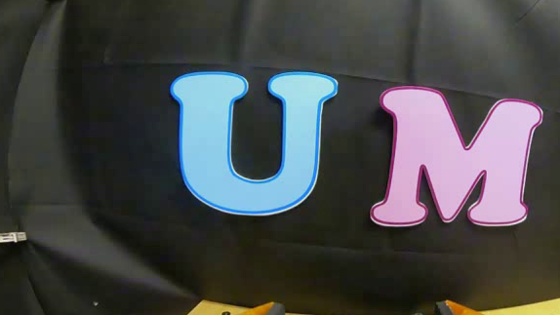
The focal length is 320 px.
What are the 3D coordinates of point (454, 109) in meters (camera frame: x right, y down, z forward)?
(0.333, -0.111, 0.533)

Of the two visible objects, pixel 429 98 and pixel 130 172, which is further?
pixel 130 172

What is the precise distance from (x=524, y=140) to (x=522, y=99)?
0.102 meters

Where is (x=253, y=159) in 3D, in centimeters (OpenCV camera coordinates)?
(-5.5, 0.4, 62.7)

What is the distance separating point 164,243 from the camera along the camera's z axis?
2.314ft

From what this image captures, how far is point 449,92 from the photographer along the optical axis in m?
0.534

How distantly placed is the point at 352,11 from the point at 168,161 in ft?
1.735

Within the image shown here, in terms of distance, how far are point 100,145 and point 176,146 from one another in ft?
0.779

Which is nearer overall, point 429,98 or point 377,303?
point 429,98

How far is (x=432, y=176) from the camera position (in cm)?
54.8

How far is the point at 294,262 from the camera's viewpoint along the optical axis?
0.654 meters

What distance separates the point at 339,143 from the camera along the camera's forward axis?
1.939 feet

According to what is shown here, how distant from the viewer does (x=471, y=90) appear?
524 millimetres

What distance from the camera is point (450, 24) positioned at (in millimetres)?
524

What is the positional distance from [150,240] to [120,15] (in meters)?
0.655

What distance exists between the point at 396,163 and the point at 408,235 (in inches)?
6.97

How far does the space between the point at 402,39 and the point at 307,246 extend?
1.724ft

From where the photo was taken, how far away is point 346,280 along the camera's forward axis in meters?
0.639

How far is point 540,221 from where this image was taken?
506 millimetres

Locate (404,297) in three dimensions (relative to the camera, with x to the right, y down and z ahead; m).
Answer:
(0.273, 0.378, 0.620)

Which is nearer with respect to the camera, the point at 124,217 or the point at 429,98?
the point at 429,98
